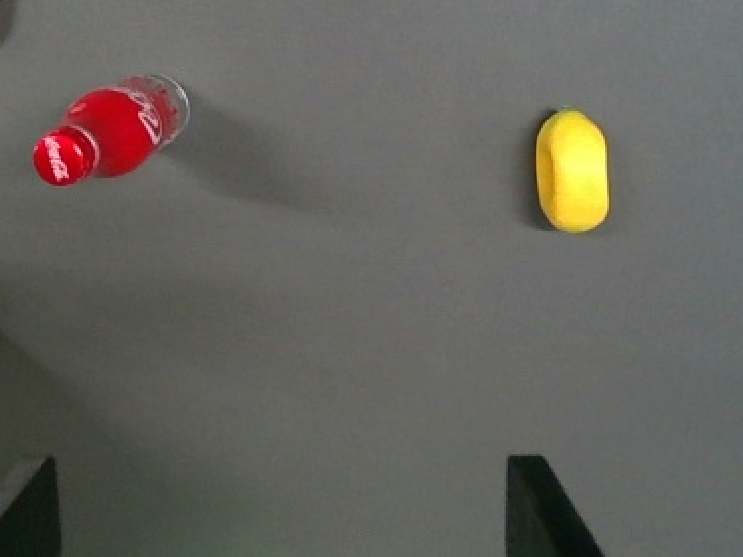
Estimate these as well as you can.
In gripper terms, how much left/right and up/down until the tool tip points at the bottle, in inches? Roughly is fine. Say it as you would aloud.
Answer: Four inches left, three inches up.
How far forward is the bottle, measured from the fingertips along where the gripper points, in inches? Roughly is fine. Say it as you would aloud.
Answer: Eleven inches.
